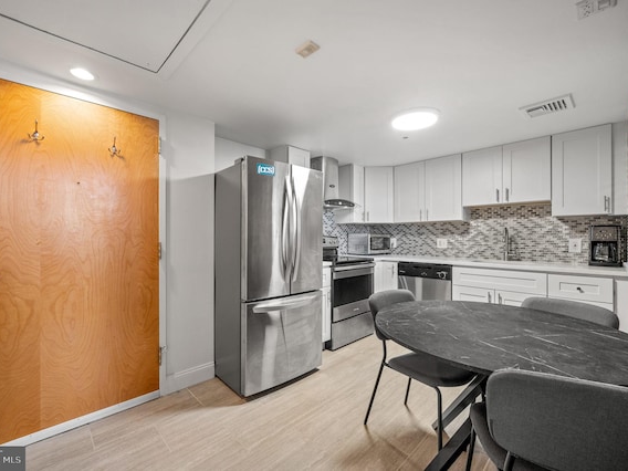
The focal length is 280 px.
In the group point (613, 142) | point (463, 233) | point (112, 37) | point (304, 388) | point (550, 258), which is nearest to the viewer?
point (112, 37)

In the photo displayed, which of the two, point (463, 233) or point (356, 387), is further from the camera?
point (463, 233)

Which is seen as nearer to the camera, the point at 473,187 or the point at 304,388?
the point at 304,388

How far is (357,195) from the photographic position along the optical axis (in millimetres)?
4211

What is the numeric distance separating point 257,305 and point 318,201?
1080 mm

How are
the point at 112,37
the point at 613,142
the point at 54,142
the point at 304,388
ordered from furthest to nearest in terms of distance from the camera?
the point at 613,142 → the point at 304,388 → the point at 54,142 → the point at 112,37

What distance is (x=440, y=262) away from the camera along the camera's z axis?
350 centimetres

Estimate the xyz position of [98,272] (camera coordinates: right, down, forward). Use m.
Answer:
(-1.53, 0.26, 1.91)

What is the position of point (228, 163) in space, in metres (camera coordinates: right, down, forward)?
(-0.96, -0.81, 3.06)

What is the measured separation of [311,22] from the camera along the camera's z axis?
138 centimetres

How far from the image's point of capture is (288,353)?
7.68 feet

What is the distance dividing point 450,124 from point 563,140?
129 cm

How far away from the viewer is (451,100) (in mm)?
2219

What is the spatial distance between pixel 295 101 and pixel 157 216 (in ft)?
4.69

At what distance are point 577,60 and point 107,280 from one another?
338 centimetres

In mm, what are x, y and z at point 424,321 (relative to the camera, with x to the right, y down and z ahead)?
(569, 447, 1475)

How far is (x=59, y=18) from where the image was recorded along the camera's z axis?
4.22ft

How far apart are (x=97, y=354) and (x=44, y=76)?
6.16 feet

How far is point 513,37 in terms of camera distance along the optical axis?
153 centimetres

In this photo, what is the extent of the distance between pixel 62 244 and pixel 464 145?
156 inches

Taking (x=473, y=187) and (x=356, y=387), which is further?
(x=473, y=187)

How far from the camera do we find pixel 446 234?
4.12 meters

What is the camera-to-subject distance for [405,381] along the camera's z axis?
7.85 ft
